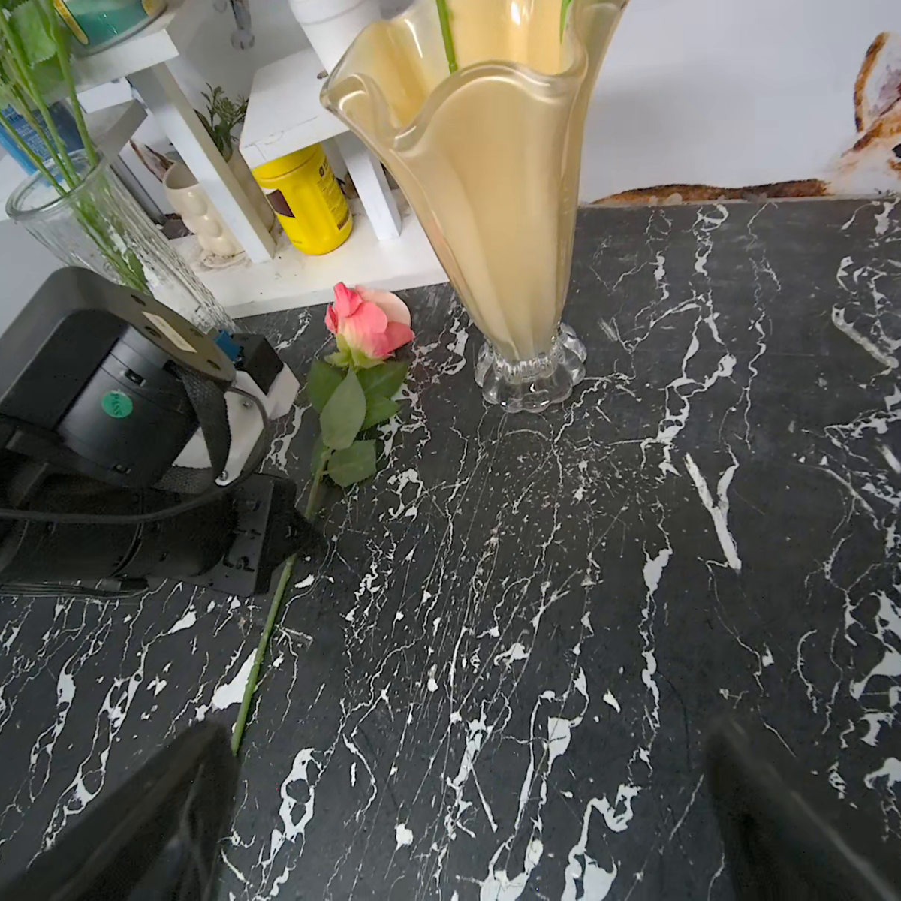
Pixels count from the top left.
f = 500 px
Would moving the gripper 20 centimetres in its pointing direction leave it still before the pink rose stem @ (x=313, y=495)? Yes.
Along the gripper's pointing direction, how far is the fingertip plane from the creamy-yellow vase @ (x=473, y=133) (cm)? 20.0
How much do the fingers need to go left or right to get in line with the pink rose stem @ (x=313, y=495) (cm)? Use signs: + is right. -13.1
